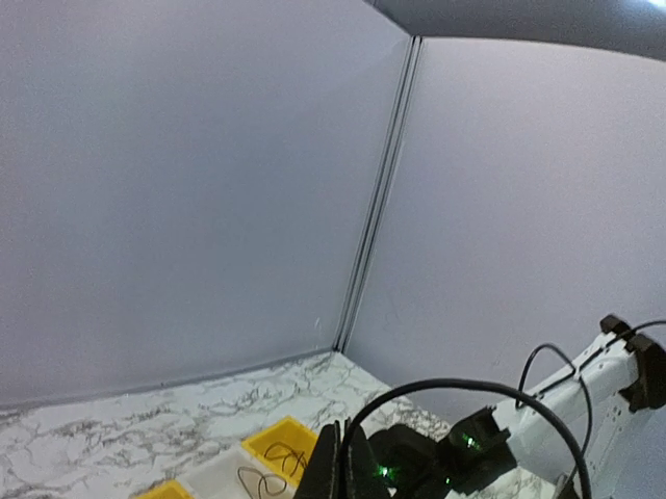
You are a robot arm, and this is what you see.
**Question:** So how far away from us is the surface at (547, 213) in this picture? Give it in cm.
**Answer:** The camera is 66.1 centimeters from the surface at (547, 213).

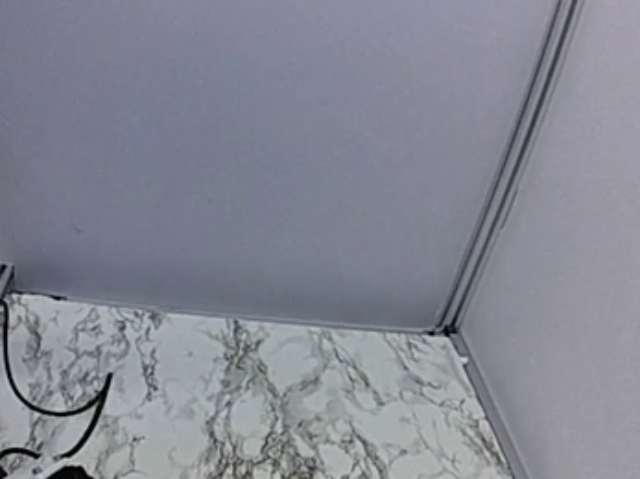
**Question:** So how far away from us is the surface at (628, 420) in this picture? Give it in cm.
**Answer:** The camera is 63.6 centimeters from the surface at (628, 420).

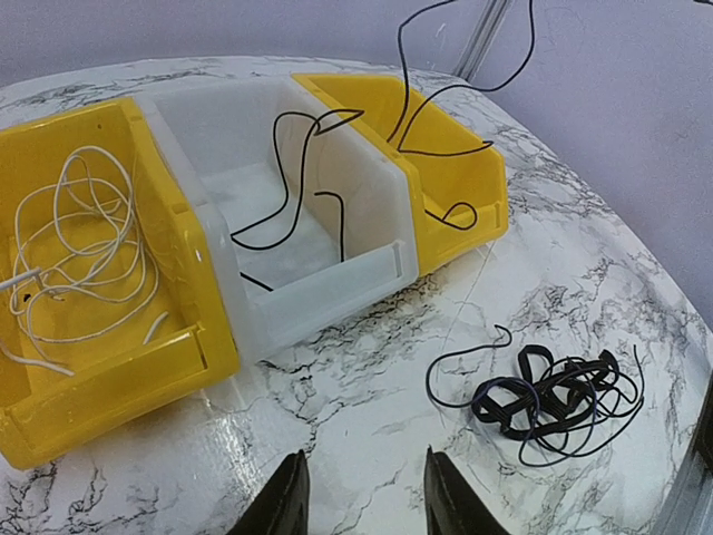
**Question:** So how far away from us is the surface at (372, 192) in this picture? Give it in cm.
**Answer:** The camera is 22.3 centimeters from the surface at (372, 192).

